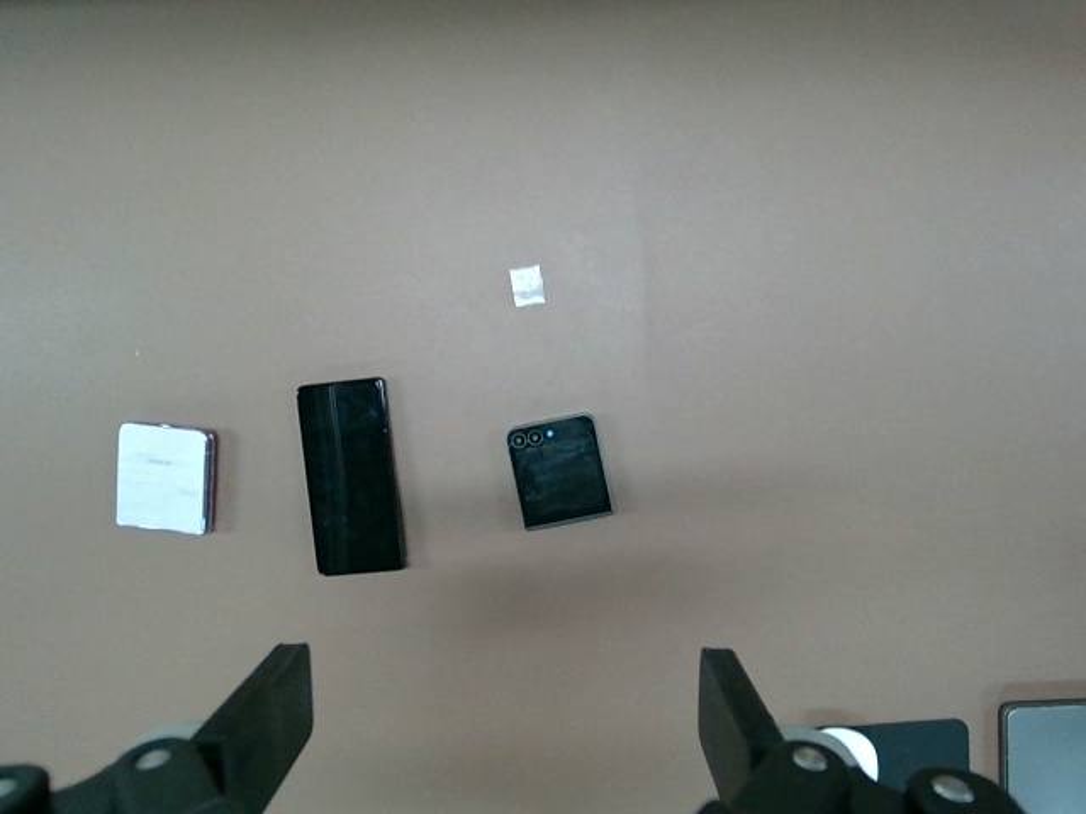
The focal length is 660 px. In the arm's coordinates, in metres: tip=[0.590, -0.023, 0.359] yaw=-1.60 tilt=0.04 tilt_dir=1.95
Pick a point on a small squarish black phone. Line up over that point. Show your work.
Small squarish black phone: at (555, 458)
Spot straight below the gripper: (553, 446)
Gap right in the picture ≈ 0.001 m
Gap up in the picture ≈ -0.009 m
Picture right, in the arm's axes = (cos(yaw), sin(yaw)) = (cos(-1.60), sin(-1.60)) = (-0.029, -1.000)
Picture up, in the arm's axes = (-sin(yaw), cos(yaw)) = (1.000, -0.029)
Move = gap right · picture right + gap up · picture up = 0.001 · (-0.029, -1.000) + (-0.009) · (1.000, -0.029) = (-0.009, -0.001) m
New position = tip + move = (0.590, -0.023) + (-0.009, -0.001) = (0.581, -0.024) m
Distance to move = √((-0.009)² + (-0.001)²) = 0.009 m
Already lined up (within 0.02 m)? 0.009 < 0.02, so yes
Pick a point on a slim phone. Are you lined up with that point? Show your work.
Slim phone: at (357, 516)
Spot straight below the gripper: (553, 446)
Gap right in the picture ≈ -0.158 m
Gap up in the picture ≈ -0.054 m
Picture right, in the arm's axes = (cos(yaw), sin(yaw)) = (cos(-1.60), sin(-1.60)) = (-0.029, -1.000)
Picture up, in the arm's axes = (-sin(yaw), cos(yaw)) = (1.000, -0.029)
Move = gap right · picture right + gap up · picture up = -0.158 · (-0.029, -1.000) + (-0.054) · (1.000, -0.029) = (-0.049, 0.160) m
New position = tip + move = (0.590, -0.023) + (-0.049, 0.160) = (0.541, 0.137) m
Distance to move = √((-0.049)² + 0.160²) = 0.167 m
Lined up (within 0.02 m)? 0.167 ≥ 0.02, so no
